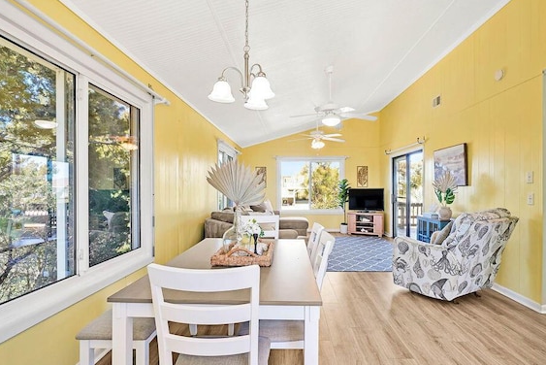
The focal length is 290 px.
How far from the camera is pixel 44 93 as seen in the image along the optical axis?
5.97 feet

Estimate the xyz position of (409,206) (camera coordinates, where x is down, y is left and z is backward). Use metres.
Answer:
(0.55, -3.12, -6.63)

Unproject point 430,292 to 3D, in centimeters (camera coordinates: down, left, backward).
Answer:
(120, -171, -314)

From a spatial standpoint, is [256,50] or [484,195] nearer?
[256,50]

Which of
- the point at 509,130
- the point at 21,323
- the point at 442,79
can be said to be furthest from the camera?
the point at 442,79

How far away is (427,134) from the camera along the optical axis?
18.2 ft

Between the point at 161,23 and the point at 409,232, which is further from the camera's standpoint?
the point at 409,232

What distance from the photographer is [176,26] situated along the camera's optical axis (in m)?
2.33

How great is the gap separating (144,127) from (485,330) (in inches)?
145

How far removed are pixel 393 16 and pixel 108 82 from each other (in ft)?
9.68

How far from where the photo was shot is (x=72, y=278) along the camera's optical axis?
77.3 inches

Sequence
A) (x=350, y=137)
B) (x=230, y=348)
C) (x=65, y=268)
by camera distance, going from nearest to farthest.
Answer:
(x=230, y=348), (x=65, y=268), (x=350, y=137)

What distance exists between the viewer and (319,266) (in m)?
1.78

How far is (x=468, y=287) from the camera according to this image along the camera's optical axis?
309 centimetres

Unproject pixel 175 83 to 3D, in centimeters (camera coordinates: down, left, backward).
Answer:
(-113, 113, -344)

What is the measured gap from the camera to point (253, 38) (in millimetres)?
2796

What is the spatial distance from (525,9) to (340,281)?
3727 millimetres

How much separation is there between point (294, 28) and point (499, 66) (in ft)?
8.75

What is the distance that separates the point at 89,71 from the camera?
6.94 ft

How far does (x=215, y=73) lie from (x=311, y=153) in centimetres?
565

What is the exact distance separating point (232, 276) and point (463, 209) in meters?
4.45

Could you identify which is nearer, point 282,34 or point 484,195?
point 282,34

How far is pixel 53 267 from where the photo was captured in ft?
6.09
